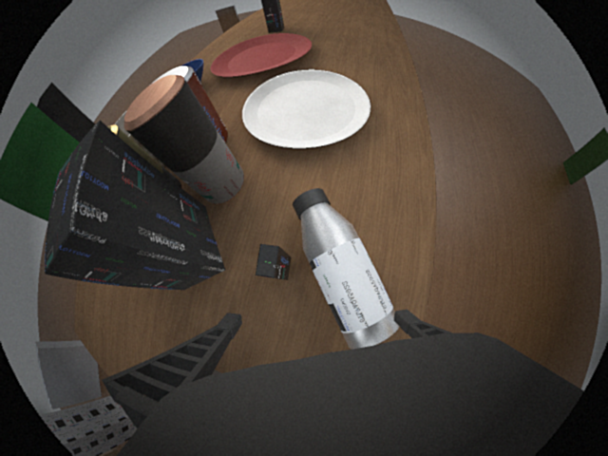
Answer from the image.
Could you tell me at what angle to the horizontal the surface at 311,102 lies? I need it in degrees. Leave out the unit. 0
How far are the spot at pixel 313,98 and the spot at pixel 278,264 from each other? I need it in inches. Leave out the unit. 9
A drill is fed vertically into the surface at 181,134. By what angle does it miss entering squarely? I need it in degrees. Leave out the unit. 90
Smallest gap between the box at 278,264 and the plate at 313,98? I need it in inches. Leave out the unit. 4
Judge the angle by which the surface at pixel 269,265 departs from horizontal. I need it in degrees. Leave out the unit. 1
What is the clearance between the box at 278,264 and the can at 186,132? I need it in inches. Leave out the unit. 3
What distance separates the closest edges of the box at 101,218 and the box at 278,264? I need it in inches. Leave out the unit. 2
